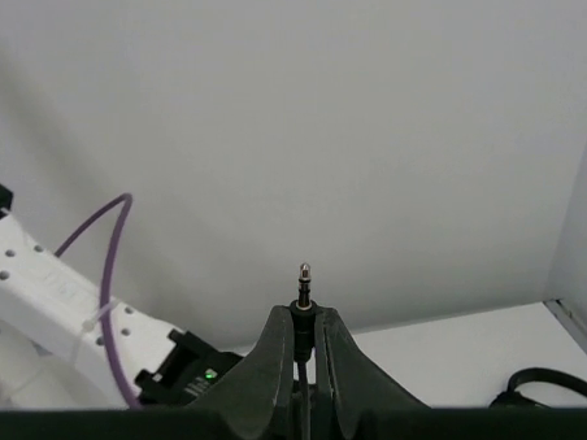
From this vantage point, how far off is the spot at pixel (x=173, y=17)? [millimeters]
Roughly 686 mm.

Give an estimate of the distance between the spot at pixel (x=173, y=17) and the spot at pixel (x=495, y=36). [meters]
Somewhere around 0.462 m.

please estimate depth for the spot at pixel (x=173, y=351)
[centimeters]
It's 39.9 cm away.

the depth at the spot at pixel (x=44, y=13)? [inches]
Its depth is about 26.2 in.

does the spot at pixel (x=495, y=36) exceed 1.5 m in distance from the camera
No

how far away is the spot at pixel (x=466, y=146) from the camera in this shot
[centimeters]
Maybe 84.4 cm.

